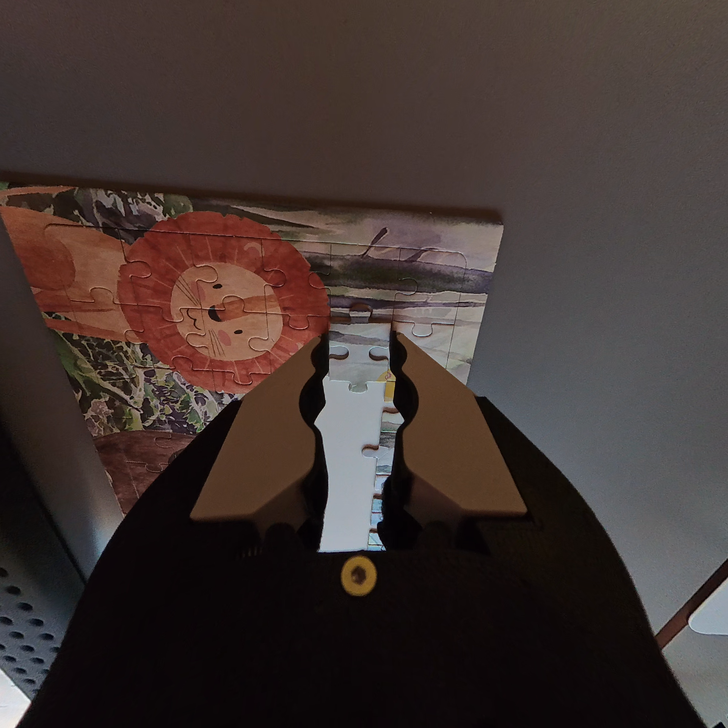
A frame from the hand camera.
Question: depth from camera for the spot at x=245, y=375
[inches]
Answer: 6.5

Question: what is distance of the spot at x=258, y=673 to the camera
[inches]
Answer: 1.6

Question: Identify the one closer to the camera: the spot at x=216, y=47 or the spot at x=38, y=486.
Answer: spot at x=216, y=47

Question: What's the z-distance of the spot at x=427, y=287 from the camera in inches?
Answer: 5.8

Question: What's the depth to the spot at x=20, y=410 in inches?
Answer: 6.9

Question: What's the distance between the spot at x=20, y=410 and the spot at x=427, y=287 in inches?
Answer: 9.3

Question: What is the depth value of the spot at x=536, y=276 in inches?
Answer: 5.7

